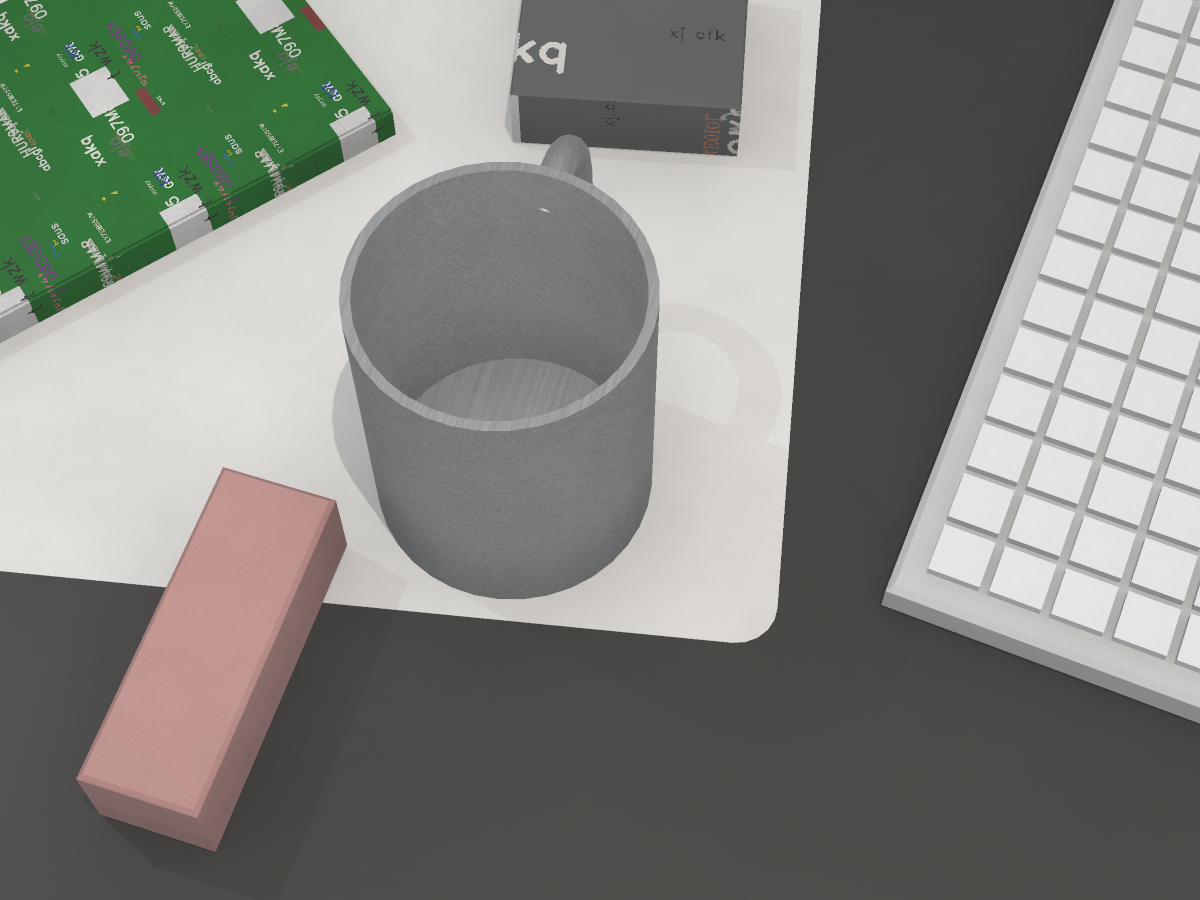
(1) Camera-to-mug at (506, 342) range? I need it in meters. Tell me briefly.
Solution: Its depth is about 0.649 m.
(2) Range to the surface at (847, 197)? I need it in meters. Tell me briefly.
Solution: Roughly 0.693 m from the viewpoint.
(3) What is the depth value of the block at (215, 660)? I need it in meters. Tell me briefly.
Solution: The camera is 0.576 m from the block at (215, 660).
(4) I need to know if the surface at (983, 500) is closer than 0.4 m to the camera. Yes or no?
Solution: No
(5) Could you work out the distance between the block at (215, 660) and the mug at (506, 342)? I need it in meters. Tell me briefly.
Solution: I get 0.142 m.
